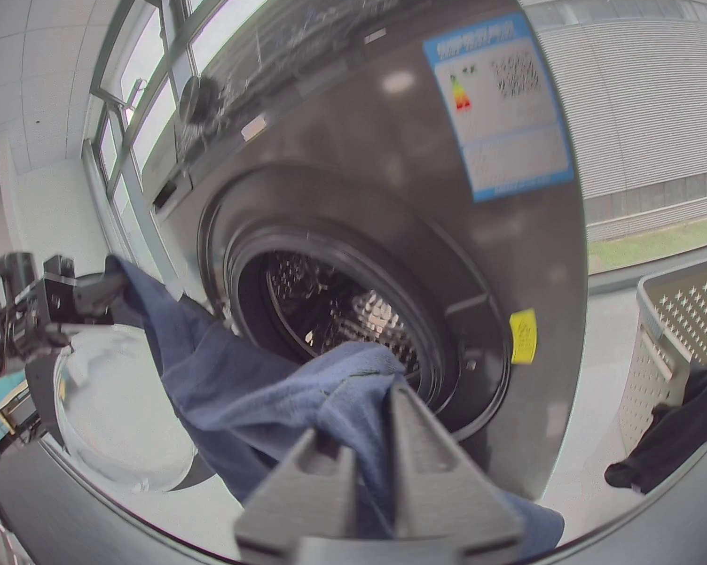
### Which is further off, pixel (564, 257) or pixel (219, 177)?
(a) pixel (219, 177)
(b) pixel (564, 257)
(a) pixel (219, 177)

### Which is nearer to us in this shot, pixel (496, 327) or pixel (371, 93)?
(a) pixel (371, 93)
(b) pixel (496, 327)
(a) pixel (371, 93)

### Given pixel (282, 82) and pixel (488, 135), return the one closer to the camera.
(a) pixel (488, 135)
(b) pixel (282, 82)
(a) pixel (488, 135)

